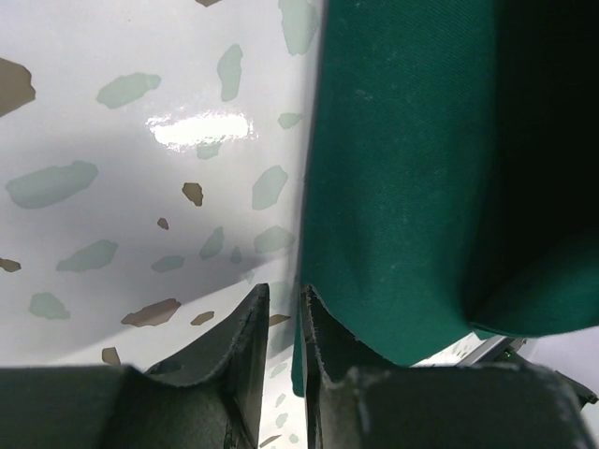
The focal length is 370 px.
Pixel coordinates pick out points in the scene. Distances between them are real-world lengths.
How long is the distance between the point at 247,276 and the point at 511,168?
0.478 feet

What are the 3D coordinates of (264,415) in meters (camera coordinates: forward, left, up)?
(0.228, 0.026, -0.118)

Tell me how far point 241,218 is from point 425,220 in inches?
3.50

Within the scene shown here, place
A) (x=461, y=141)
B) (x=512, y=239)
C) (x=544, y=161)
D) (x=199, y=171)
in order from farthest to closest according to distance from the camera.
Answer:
1. (x=512, y=239)
2. (x=544, y=161)
3. (x=461, y=141)
4. (x=199, y=171)

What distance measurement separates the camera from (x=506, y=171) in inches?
7.45

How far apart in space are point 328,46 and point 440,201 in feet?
0.30

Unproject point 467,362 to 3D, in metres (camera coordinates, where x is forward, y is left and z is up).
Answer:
(0.484, -0.217, -0.180)

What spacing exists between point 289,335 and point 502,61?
16.6cm

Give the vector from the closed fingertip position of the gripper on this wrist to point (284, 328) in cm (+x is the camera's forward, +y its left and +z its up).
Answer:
(4.4, 0.3, -2.9)

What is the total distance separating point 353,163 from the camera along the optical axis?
14.6cm

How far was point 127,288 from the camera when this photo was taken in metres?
0.12

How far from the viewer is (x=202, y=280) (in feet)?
0.47

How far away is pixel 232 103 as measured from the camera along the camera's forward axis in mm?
114

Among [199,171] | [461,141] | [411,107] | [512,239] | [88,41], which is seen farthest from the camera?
[512,239]

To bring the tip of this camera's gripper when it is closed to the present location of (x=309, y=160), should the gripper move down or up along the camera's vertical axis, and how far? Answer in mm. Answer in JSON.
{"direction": "up", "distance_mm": 51}

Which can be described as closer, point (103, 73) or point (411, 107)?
point (103, 73)

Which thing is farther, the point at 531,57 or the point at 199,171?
the point at 531,57

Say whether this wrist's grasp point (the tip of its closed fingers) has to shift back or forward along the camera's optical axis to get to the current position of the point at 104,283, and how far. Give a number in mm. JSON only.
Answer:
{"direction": "back", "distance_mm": 30}

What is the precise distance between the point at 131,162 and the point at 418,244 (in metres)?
0.13

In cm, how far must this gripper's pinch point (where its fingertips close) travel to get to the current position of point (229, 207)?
4.0

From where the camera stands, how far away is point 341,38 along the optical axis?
0.12 meters

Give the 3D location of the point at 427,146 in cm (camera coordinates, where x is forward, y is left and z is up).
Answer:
(15.6, -5.2, 3.5)

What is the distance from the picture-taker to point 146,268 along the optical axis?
0.12 meters

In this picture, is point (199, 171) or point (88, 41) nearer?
point (88, 41)

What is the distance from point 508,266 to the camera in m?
0.22

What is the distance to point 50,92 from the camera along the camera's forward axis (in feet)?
0.28

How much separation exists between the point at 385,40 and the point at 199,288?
0.374 feet
